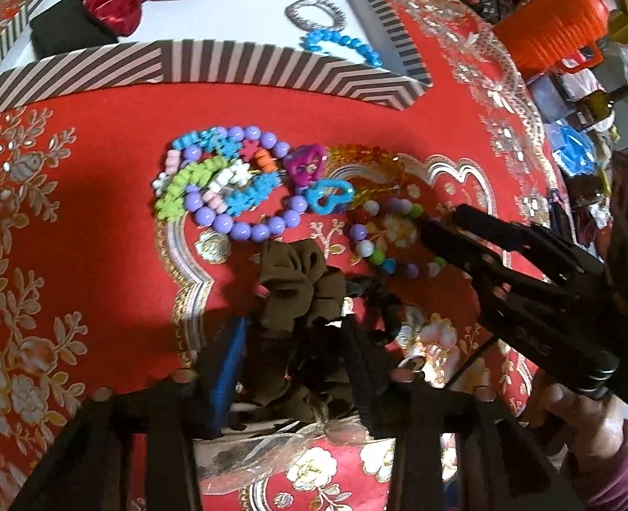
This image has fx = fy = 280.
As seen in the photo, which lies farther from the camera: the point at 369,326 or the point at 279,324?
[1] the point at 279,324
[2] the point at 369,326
[2]
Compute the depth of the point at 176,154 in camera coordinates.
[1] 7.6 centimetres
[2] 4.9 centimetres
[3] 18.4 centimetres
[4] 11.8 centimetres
[4]
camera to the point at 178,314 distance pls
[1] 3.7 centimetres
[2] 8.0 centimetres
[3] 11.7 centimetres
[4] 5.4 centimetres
[3]
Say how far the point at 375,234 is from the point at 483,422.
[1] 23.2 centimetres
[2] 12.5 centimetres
[2]
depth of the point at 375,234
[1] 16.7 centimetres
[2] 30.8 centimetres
[1]
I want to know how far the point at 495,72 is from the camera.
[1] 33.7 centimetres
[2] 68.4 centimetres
[1]
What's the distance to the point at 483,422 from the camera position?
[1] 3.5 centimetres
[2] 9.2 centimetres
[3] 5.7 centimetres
[3]
